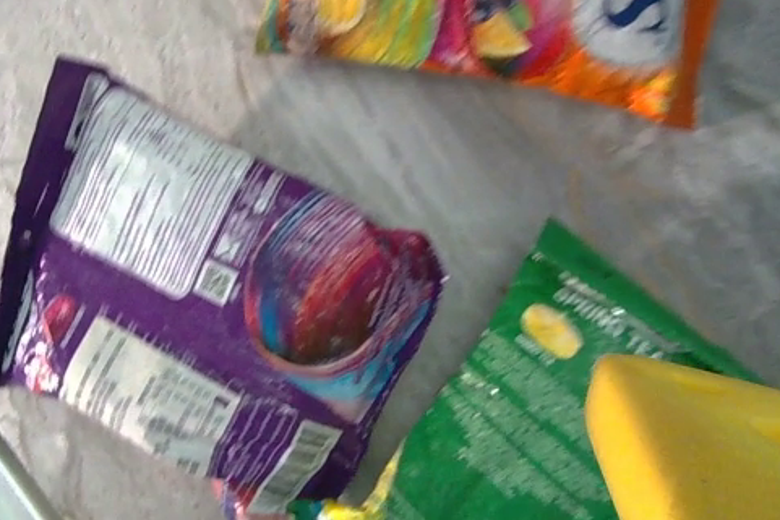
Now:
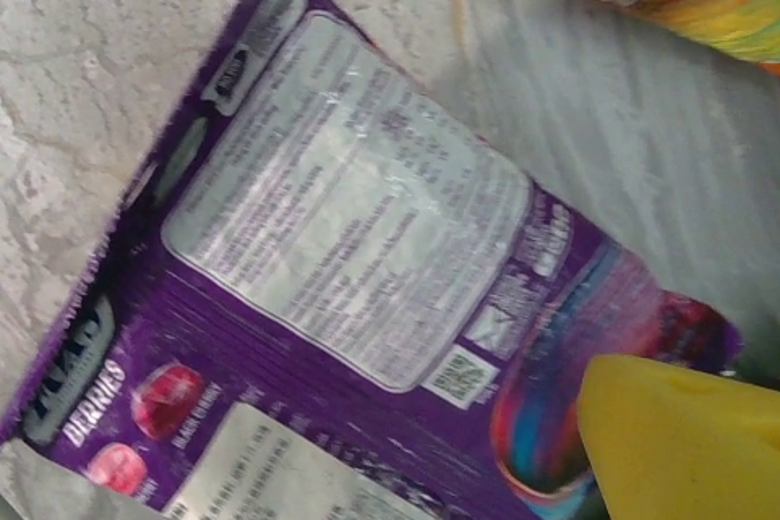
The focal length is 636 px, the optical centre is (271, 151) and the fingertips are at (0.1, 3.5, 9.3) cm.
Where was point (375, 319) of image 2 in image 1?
[159, 250]
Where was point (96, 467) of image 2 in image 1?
[29, 375]
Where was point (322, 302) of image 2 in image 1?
[130, 244]
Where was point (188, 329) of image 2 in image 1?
[65, 273]
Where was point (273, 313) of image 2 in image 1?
[106, 255]
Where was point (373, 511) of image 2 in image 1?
[175, 379]
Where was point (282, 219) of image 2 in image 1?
[102, 198]
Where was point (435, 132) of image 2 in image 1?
[183, 138]
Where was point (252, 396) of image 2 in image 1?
[103, 310]
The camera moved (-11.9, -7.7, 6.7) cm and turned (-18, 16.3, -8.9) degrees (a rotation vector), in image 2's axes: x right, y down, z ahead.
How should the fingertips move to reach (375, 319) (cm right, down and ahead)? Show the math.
Same point in image 1: (159, 250)
Lens distortion: small
Without the rotation = (159, 250) rotated by (18, -16.3, 8.9) degrees = (-45, 12)
Parallax in x = -45 − 375 = -420 px
Pixels from centre = -45 − 271 = -316 px
Depth = (focal length × move right − pixels from centre × move ahead) / parallax = (636 × (-11.9) − (-316) × 6.7) / (-420) = (-7568.4 − (-2117.2)) / (-420) = -5451.2 / (-420) = 13.0 cm
Right of the camera = (x − centre x) × depth / focal length = (375 − 271) × 13.0 / 636 = 2.1 cm
Down from the camera = (y − centre y) × depth / focal length = (319 − 151) × 13.0 / 636 = 3.4 cm
Offset = (right, down, depth) − fingertips = (2.1, 3.4, 13.0) − (0.1, 3.5, 9.3) = (2.0, -0.1, 3.7) cm
Between the fingers? no
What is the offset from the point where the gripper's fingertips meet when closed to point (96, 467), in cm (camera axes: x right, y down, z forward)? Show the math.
Same point in image 1: (29, 375)
Lens distortion: small
Without the rotation = (29, 375) rotated by (18, -16.3, 8.9) degrees = (-211, 126)
Parallax in y = 126 − 467 = -341 px
Pixels from centre = 126 − 151 = -25 px
Depth = (focal length × move down − pixels from centre × move ahead) / parallax = (636 × (-7.7) − (-25) × 6.7) / (-341) = (-4897.2 − (-167.5)) / (-341) = -4729.7 / (-341) = 13.9 cm
Right of the camera = (x − centre x) × depth / focal length = (96 − 271) × 13.9 / 636 = -3.8 cm
Down from the camera = (y − centre y) × depth / focal length = (467 − 151) × 13.9 / 636 = 6.9 cm
Offset = (right, down, depth) − fingertips = (-3.8, 6.9, 13.9) − (0.1, 3.5, 9.3) = (-3.9, 3.4, 4.6) cm
Between the fingers? no
